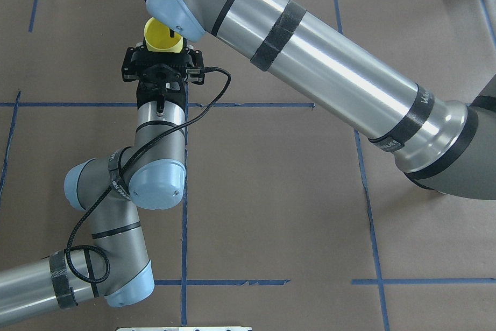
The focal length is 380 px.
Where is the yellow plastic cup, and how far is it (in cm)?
(157, 38), 63.5 cm
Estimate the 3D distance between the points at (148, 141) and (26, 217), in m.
0.43
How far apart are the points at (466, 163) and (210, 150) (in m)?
0.53
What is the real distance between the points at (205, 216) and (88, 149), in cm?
30.5
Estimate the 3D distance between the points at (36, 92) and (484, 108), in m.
0.86
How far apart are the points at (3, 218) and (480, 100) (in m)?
0.84
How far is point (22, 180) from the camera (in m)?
0.83
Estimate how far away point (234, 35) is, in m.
0.41
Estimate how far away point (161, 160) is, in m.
0.51
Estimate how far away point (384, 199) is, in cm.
82.1
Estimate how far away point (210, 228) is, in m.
0.80
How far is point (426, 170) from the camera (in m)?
0.40
